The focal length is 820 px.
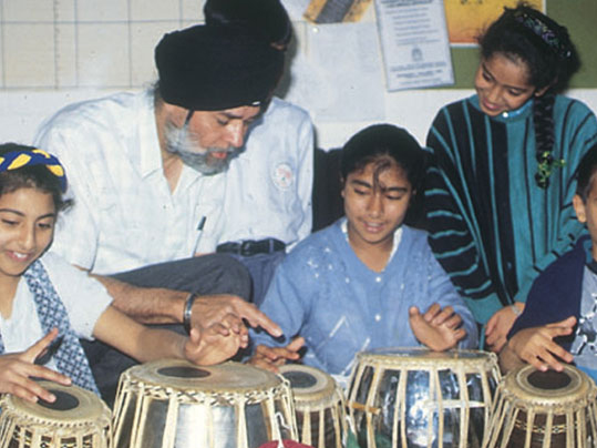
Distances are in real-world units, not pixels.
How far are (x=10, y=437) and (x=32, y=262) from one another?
1.88ft

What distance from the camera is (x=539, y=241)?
2690mm

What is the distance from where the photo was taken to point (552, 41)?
259 centimetres

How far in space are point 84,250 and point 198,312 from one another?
1.68 feet

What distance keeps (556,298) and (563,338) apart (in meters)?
0.12

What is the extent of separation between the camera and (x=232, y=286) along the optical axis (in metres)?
2.47

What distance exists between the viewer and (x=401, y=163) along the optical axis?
2.45 m

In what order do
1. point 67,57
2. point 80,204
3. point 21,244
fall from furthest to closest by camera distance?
point 67,57, point 80,204, point 21,244

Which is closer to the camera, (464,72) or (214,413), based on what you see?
(214,413)

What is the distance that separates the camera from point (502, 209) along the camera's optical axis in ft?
8.95

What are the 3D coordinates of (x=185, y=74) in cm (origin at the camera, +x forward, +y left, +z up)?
(254, 35, 46)

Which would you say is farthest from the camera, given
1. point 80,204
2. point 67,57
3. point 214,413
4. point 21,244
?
point 67,57

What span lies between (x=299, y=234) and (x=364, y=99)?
2.34ft

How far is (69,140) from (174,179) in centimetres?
35

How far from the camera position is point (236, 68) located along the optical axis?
248 centimetres

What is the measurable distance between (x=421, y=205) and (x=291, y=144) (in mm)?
504

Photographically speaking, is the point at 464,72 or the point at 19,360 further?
the point at 464,72

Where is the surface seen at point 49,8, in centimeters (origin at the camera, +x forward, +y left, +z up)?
(318, 95, 82)

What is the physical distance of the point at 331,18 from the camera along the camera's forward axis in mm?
3273

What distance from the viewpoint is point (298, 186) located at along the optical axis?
9.61 feet

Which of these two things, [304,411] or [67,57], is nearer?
[304,411]

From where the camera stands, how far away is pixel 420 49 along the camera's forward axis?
10.8ft

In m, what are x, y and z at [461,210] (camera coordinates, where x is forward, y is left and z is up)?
(2.73, -0.55, 0.05)
